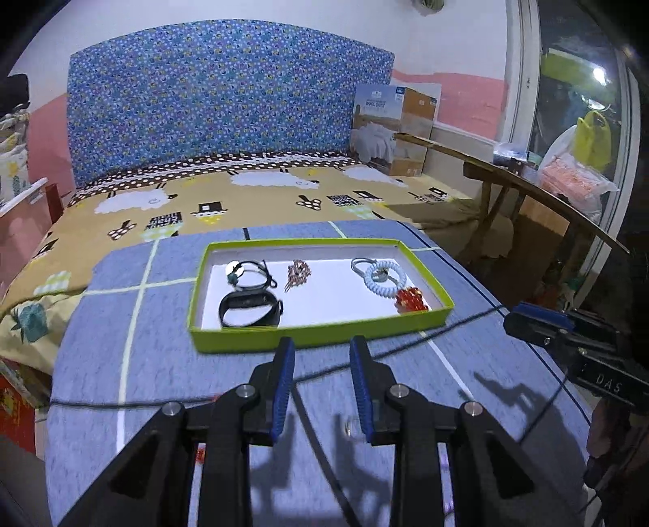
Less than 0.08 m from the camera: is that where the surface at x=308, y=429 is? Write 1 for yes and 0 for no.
0
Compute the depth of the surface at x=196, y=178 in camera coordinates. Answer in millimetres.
The depth is 877 mm.
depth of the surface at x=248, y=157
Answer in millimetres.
That's 1176 mm.
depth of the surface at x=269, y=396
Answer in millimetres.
About 78 mm from the camera.
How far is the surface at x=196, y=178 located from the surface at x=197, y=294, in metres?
Straight line: 0.861 m.
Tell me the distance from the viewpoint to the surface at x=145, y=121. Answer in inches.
That's 32.6 in.
